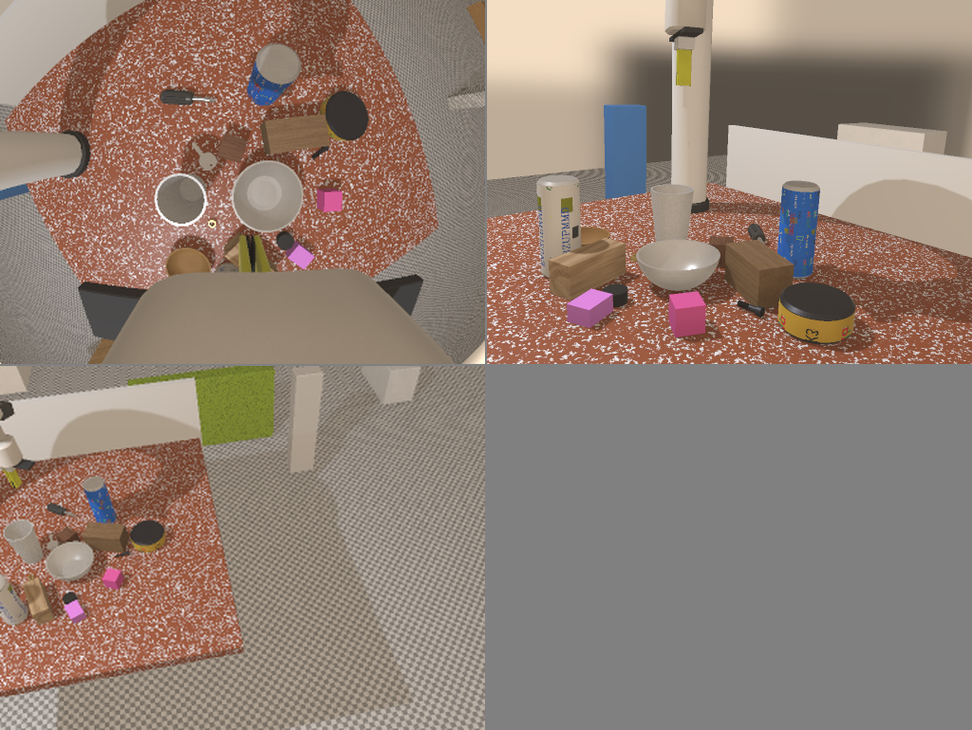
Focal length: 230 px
is the camera less than 200 mm away from the cup located at 181,199 Answer: Nope.
Find the depth of the can located at 273,73. Use mm. Answer: 242 mm.
I'd like the distance from the camera to the spot at pixel 72,332. Use mm. Answer: 1274 mm.
Which of the two, the block located at 295,133 or the bowl located at 266,196, is further from the camera? Answer: The bowl.
Is the cap located at 284,240 at less than 640 mm from the camera? Answer: Yep.
is the key located at 205,158 more distant from the lens than the spot at pixel 438,158 Answer: Nope.
